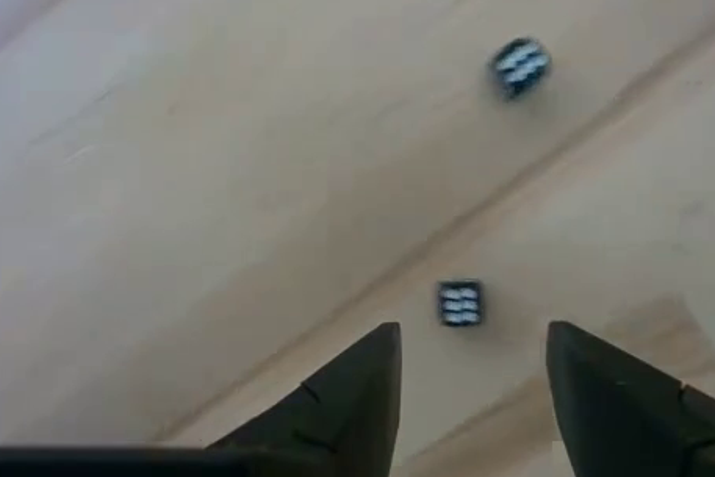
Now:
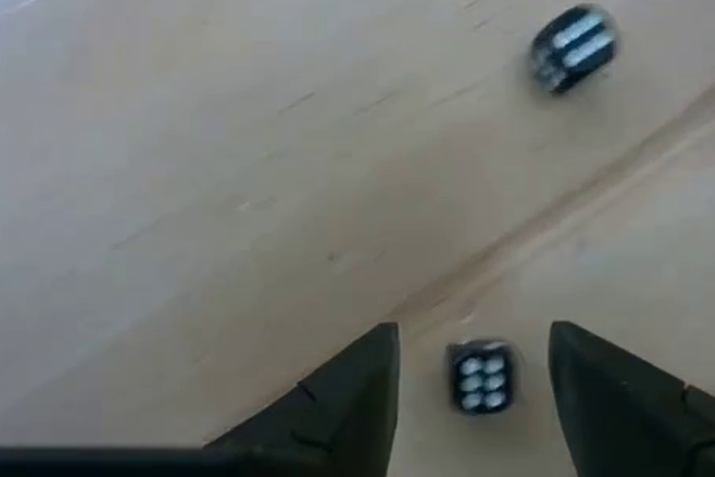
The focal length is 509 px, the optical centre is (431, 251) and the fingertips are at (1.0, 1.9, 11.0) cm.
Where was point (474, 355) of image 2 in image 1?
[453, 286]
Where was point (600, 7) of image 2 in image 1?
[535, 38]
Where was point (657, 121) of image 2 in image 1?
[586, 115]
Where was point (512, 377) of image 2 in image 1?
[482, 300]
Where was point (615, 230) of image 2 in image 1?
[560, 196]
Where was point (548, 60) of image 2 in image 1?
[499, 77]
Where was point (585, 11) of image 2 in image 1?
[525, 42]
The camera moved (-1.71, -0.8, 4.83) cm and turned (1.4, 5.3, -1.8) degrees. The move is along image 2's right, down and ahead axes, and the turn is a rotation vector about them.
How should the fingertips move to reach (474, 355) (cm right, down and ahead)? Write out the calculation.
Same point in image 1: (453, 286)
Lens distortion: small
With the camera's turn undone = (453, 286) rotated by (-1.4, -5.3, 1.8) degrees = (405, 298)
Shift in x = 405 - 474 = -69 px
Pixels from centre = 405 - 431 = -26 px
Depth = (focal length * move right - pixels from centre * move ahead) / shift = (509 * (-1.71) - (-26) * 4.83) / (-69) = (-870.39 - (-125.58)) / (-69) = -744.81 / (-69) = 10.8 cm
Right of the camera = (x - centre x) * depth / focal length = (474 - 431) * 10.8 / 509 = 0.9 cm
Down from the camera = (y - centre y) * depth / focal length = (355 - 251) * 10.8 / 509 = 2.2 cm
Offset = (right, down, depth) - fingertips = (0.9, 2.2, 10.8) - (1.0, 1.9, 11.0) = (-0.1, 0.3, -0.2) cm
Between the fingers? yes
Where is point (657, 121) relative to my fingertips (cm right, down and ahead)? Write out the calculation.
Same point in image 1: (586, 115)
Lens distortion: small
With the camera's turn undone = (586, 115) rotated by (-1.4, -5.3, 1.8) degrees = (539, 135)
Shift in x = 539 - 657 = -118 px
Pixels from centre = 539 - 431 = 108 px
Depth = (focal length * move right - pixels from centre * move ahead) / shift = (509 * (-1.71) - 108 * 4.83) / (-118) = (-870.39 - 521.64) / (-118) = -1392.03 / (-118) = 11.8 cm
Right of the camera = (x - centre x) * depth / focal length = (657 - 431) * 11.8 / 509 = 5.2 cm
Down from the camera = (y - centre y) * depth / focal length = (121 - 251) * 11.8 / 509 = -3.0 cm
Offset = (right, down, depth) - fingertips = (5.2, -3.0, 11.8) - (1.0, 1.9, 11.0) = (4.2, -4.9, 0.8) cm
Between the fingers? no
